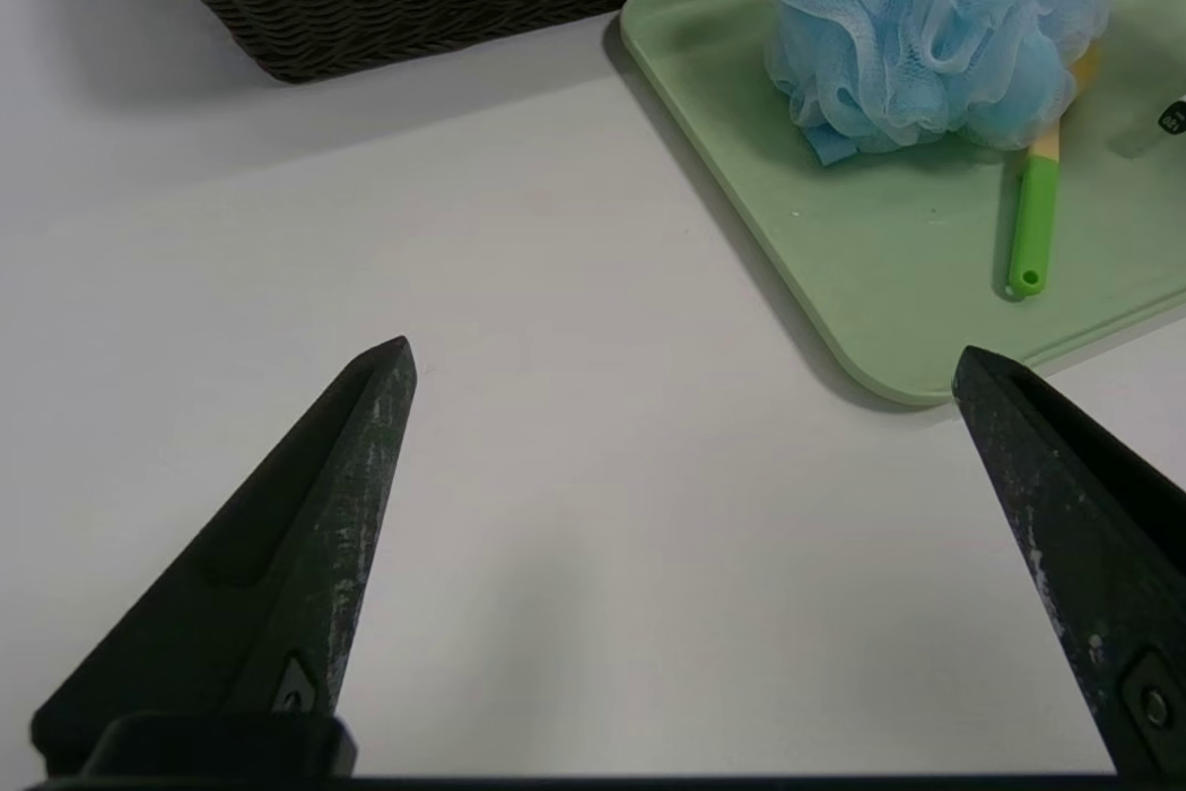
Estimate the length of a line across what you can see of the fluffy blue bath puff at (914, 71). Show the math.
Physical size ≈ 12.2 cm
Endpoints: (768, 71), (1067, 71)
Size in pixels = 1067 - 768 = 299 px
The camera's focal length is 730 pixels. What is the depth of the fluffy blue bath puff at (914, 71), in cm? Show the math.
Distance = focal length · physical size / size in pixels = 730 · 12.2 / 299 = 29.8 cm
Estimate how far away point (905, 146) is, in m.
0.335
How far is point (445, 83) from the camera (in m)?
0.354
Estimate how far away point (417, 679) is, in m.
0.220
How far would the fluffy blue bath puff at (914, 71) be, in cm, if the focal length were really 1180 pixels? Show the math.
Distance = focal length · physical size / size in pixels = 1180 · 12.2 / 299 = 48.1 cm
